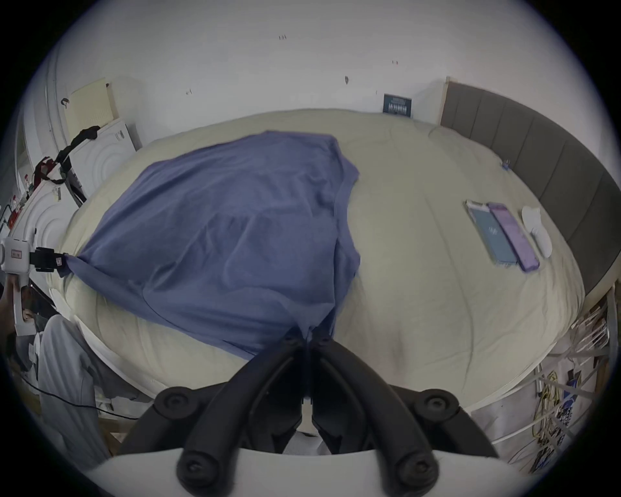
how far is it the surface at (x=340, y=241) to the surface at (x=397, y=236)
About 7.8cm
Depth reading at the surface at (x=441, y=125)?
About 72.2cm
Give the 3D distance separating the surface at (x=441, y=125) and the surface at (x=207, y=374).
About 133.5cm
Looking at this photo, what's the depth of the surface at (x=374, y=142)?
About 40.7cm
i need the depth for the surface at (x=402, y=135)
About 46.2cm
